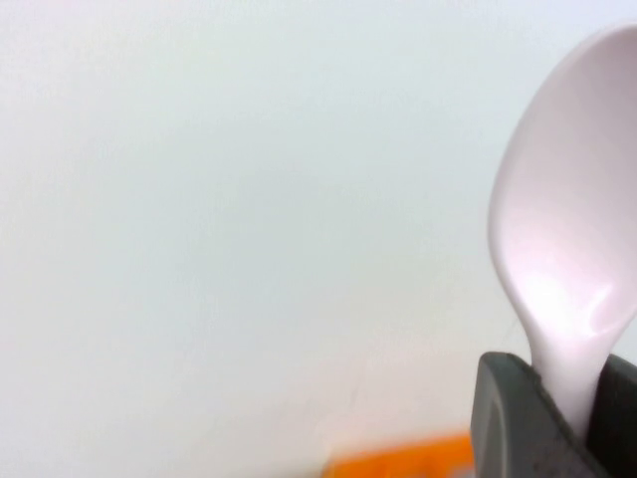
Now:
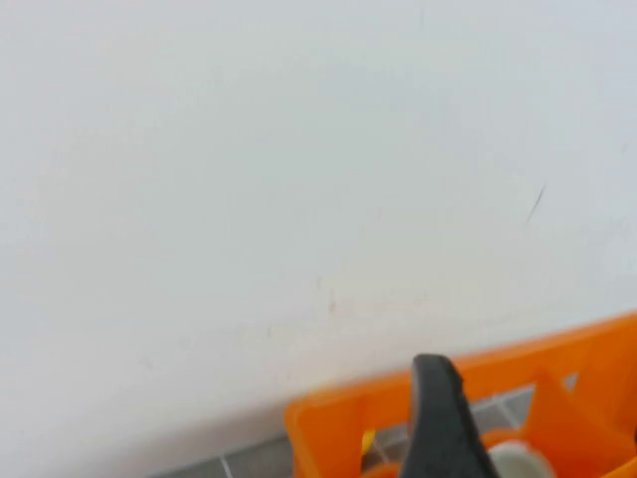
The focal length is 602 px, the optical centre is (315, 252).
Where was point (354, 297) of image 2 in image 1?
[355, 364]
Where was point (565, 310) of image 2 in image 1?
hidden
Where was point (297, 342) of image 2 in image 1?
[308, 399]
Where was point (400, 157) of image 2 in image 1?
[393, 256]
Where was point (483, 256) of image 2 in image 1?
[460, 335]
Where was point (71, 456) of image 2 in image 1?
out of view
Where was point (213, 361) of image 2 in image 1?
[242, 412]
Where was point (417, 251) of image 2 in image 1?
[406, 328]
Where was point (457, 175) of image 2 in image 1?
[437, 270]
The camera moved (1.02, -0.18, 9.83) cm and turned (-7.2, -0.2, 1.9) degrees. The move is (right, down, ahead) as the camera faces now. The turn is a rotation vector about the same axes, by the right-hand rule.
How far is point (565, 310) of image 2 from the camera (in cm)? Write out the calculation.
Same point in image 1: hidden, so can't triangulate
Depth by eye ≈ 47.8 cm
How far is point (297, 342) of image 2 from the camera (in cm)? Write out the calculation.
Same point in image 1: (308, 399)
Lens distortion: small
Corrected for the turn = (308, 399) rotated by (7.2, 0.2, -1.9) degrees = (314, 321)
Disparity in y = 321 − 342 = -21 px
Pixels from centre = 321 − 252 = 69 px
Depth = (focal length × move down − pixels from centre × move ahead) ÷ disparity = (602 × (-0.18) − 69 × 9.83) ÷ (-21) = (-108.36 − 678.27) ÷ (-21) = -786.63 ÷ (-21) = 37.5 cm
